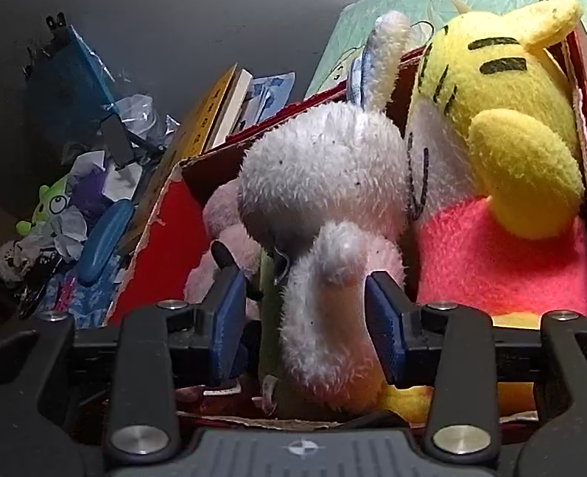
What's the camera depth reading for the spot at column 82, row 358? 93 mm, roughly.
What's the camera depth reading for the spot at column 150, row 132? 910 mm, roughly.
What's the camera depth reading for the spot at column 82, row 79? 898 mm, roughly.
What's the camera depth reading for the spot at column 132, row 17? 838 mm, roughly.
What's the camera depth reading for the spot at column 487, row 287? 174 mm, roughly.
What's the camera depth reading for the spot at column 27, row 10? 891 mm, roughly.
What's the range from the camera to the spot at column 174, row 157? 711 mm or so.
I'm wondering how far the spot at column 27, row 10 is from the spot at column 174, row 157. The distance is about 502 mm.
